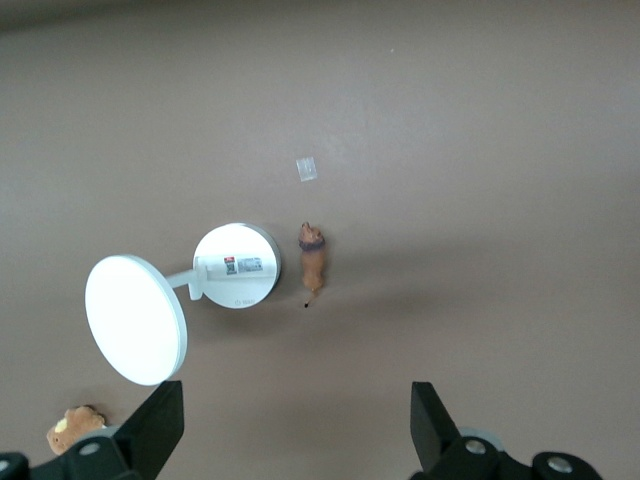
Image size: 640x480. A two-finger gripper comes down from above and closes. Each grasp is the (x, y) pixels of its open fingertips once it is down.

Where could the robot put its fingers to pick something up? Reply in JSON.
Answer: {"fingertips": [[294, 257], [332, 258]]}

